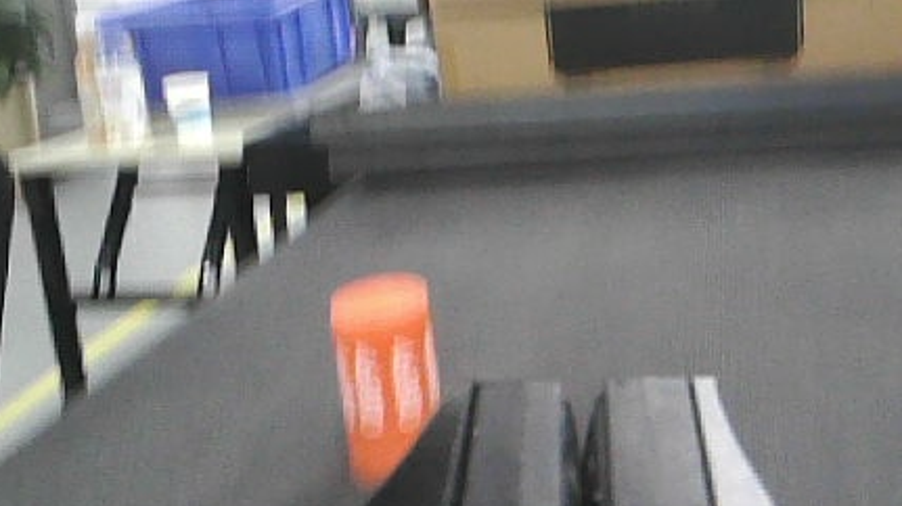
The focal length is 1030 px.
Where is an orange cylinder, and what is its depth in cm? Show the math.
Pixel: (384, 375)
Edges: (340, 385), (438, 372)
Size in the image = sqrt((438 - 340)^2 + (385 - 372)^2) = 99 px
Real size: about 4.4 cm
Depth = focal length * real size / size in the image = 1030 * 4.4 / 99 = 45.8 cm
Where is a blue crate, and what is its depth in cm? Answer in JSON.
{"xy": [235, 38], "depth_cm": 167.7}
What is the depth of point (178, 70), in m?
1.690
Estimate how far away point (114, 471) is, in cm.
49.0
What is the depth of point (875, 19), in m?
1.001
